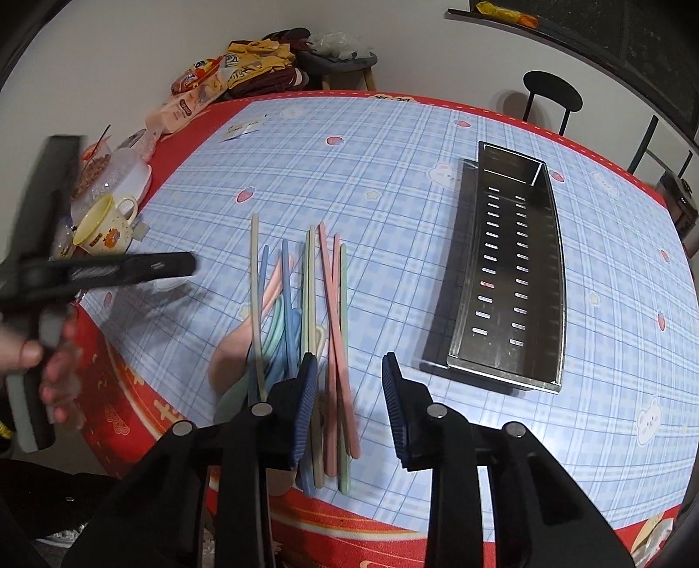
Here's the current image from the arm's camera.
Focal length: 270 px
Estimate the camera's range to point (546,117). approximately 0.758 m
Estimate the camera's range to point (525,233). approximately 0.249 m
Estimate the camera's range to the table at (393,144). approximately 0.346 m
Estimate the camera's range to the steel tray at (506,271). approximately 0.232 m
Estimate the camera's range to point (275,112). approximately 0.460 m
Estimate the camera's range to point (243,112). approximately 0.497 m
